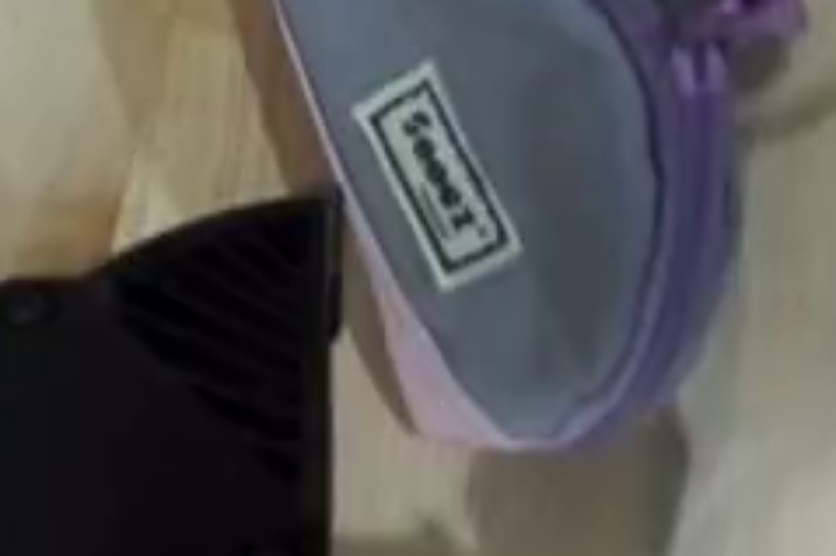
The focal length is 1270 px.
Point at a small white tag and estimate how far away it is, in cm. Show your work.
Location: (463, 225)
Opposite edges: (390, 84), (485, 275)
Size in pixels = sqrt((485 - 390)**2 + (275 - 84)**2) = 213 px
Real size ~ 4.2 cm
Distance from the camera = focal length * real size / size in pixels = 1270 * 4.2 / 213 = 25.0 cm
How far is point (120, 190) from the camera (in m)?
0.279
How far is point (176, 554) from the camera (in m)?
0.120
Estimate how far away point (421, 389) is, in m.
0.277
